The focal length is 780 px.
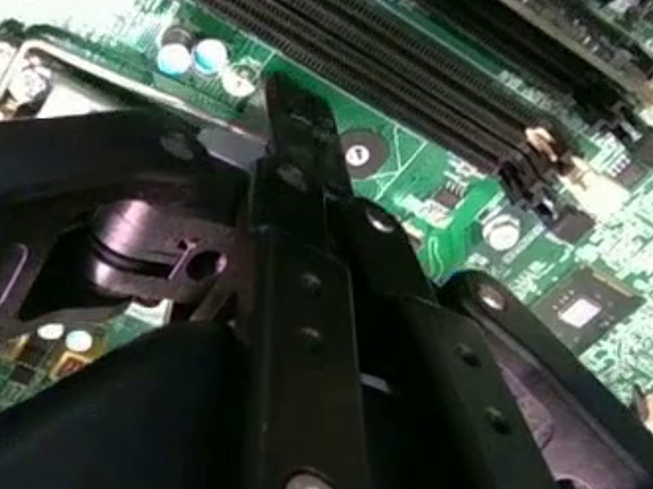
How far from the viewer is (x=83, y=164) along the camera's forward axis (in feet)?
0.316

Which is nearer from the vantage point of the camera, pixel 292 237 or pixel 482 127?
pixel 292 237

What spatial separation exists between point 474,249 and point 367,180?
3.2 centimetres

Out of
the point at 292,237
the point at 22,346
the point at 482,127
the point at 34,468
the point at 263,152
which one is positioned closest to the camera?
the point at 34,468

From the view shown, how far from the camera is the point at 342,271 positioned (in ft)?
0.333

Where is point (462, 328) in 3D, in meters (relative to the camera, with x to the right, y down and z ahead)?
(0.017, 0.011, 0.104)

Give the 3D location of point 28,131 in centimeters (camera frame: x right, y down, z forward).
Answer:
(-3.8, -1.4, 9.5)

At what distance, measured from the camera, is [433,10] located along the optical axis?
143 mm

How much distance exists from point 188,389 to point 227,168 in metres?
0.051

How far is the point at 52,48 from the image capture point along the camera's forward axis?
13.9cm

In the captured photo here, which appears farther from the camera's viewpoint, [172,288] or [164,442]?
[172,288]

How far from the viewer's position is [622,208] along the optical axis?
17.9 centimetres

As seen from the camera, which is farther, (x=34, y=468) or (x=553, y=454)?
(x=553, y=454)

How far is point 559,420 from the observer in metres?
0.112

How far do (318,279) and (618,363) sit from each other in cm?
13.7

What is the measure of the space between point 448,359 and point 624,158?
95mm

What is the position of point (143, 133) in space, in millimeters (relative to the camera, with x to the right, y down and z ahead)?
(-27, -16, 110)

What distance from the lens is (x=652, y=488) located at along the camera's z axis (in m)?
0.101

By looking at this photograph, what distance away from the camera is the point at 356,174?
0.545 ft

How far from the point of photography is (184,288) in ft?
0.382

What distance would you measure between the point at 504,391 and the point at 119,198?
53mm

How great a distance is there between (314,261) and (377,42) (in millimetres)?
58

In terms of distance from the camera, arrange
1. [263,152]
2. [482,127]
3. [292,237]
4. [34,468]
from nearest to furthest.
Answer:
[34,468]
[292,237]
[263,152]
[482,127]
